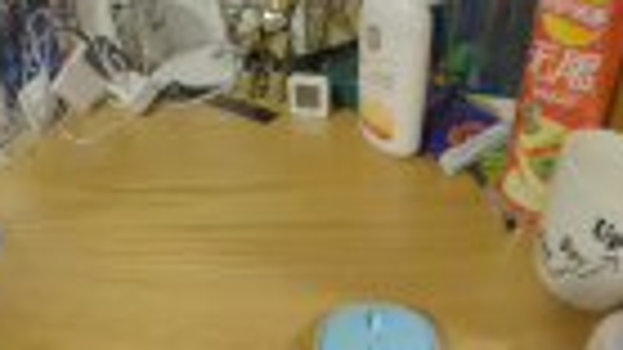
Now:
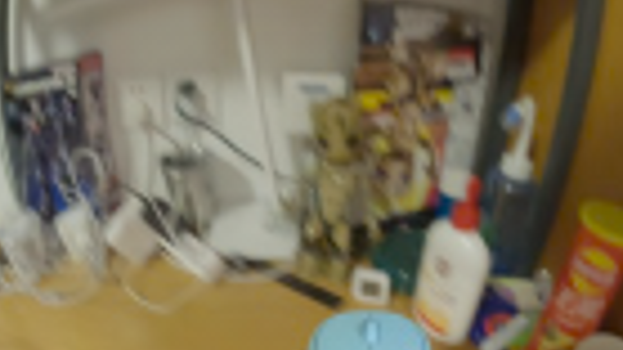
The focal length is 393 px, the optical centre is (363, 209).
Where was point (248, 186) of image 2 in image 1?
[200, 22]
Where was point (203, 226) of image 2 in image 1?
[150, 66]
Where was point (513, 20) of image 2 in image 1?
out of view
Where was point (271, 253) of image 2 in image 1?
[213, 80]
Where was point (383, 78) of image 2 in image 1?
out of view
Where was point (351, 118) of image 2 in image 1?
out of view
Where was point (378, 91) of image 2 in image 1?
out of view
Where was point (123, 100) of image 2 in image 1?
out of view
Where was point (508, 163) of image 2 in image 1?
out of view
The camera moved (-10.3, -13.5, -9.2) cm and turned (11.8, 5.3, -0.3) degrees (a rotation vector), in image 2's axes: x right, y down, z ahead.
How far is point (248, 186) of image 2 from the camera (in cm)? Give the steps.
Match in image 1: (200, 22)
Lens distortion: too large to triangulate
Depth by eye ≈ 64.3 cm
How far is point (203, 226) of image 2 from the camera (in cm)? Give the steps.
Match in image 1: (150, 66)
Lens distortion: too large to triangulate
Depth by eye ≈ 57.7 cm
